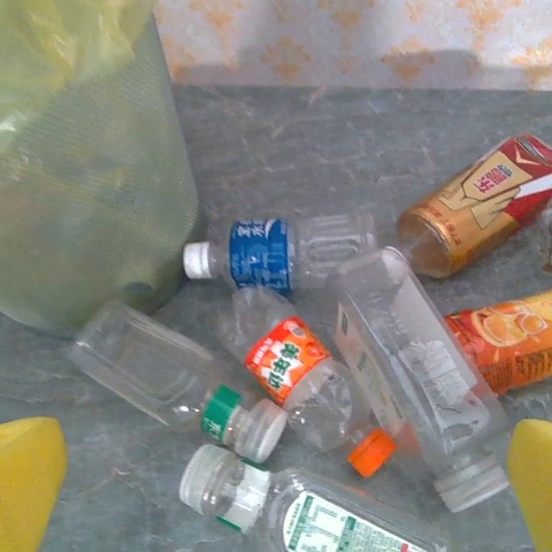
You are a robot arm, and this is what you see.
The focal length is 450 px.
Q: If this photo were rotated 90 degrees counterclockwise, would the orange-capped bottle near <323, 398> be above or below the brown-and-red bottle near <476, 201>?
A: below
Q: Suppose the blue-labelled bottle near <265, 253> and the green-capped bottle near <160, 368> swapped spots. In the image, which side of the blue-labelled bottle near <265, 253> would the green-capped bottle near <160, 368> then be on: right or left?
A: right
Q: Is the green-capped bottle near <160, 368>'s center x pixel coordinate greater than the orange-filled bottle near <545, 334>'s?
A: no
Q: Would swinging the camera left bring the brown-and-red bottle near <476, 201> closer to the middle of the image?
A: no
